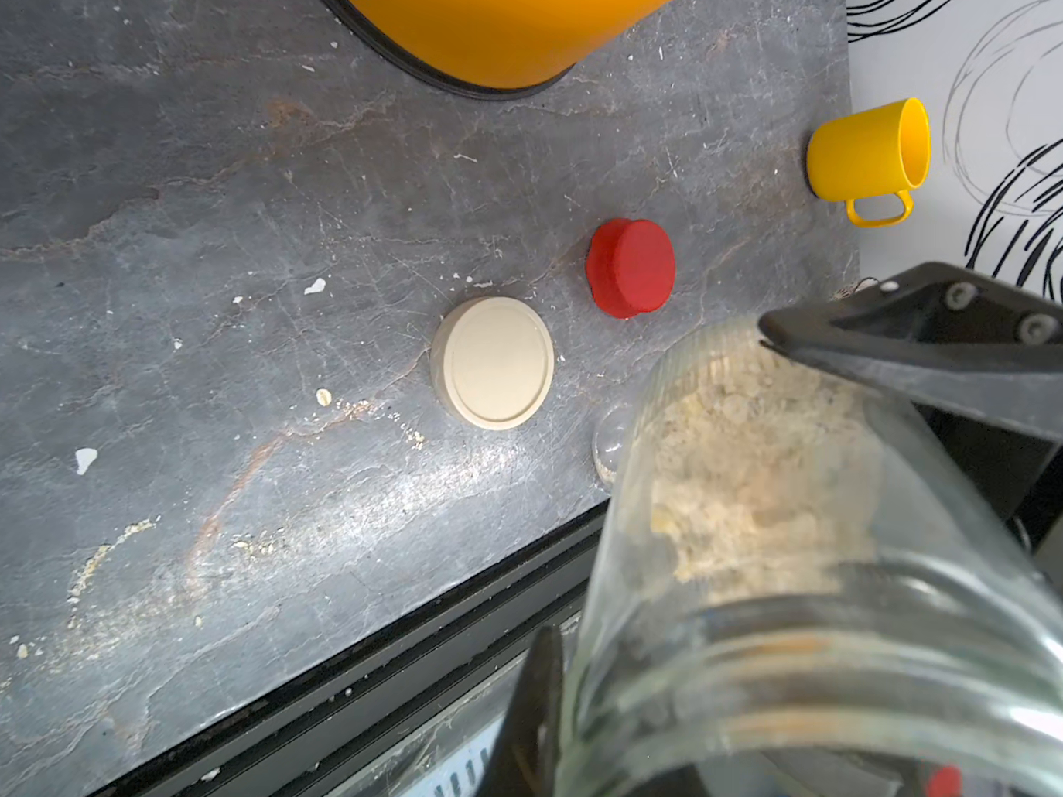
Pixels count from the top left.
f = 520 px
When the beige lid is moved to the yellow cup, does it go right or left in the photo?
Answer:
Right
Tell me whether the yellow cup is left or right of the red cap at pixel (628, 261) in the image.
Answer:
Right
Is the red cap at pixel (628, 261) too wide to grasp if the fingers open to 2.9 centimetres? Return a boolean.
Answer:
True
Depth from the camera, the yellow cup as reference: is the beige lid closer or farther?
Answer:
Closer
